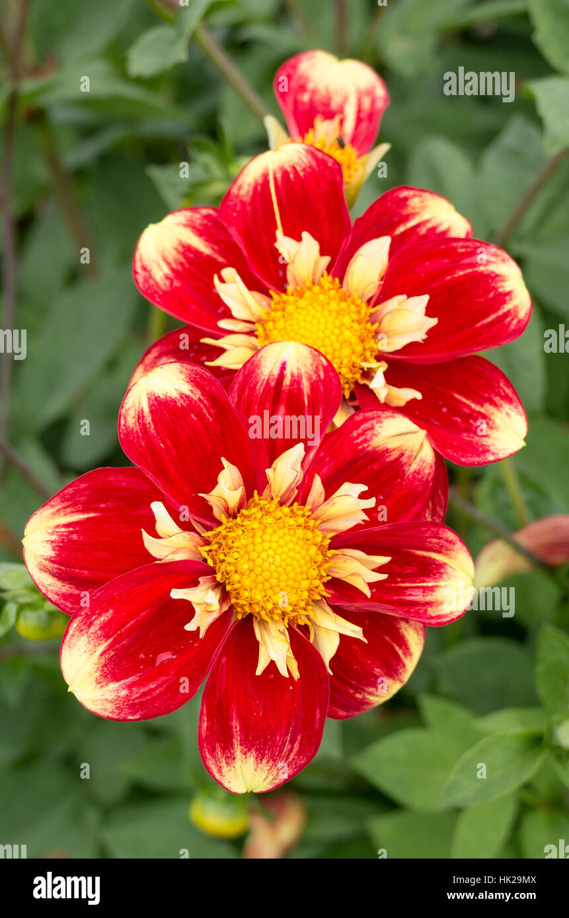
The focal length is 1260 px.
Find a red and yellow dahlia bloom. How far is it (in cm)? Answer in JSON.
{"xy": [252, 563], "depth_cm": 27.9}
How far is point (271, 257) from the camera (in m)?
0.303
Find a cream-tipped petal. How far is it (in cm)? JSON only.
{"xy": [343, 508], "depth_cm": 27.9}
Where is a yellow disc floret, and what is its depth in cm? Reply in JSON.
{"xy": [270, 560], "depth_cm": 27.9}
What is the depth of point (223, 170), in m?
0.372
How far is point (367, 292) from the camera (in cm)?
29.7
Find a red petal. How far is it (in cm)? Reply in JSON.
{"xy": [261, 713], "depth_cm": 28.2}
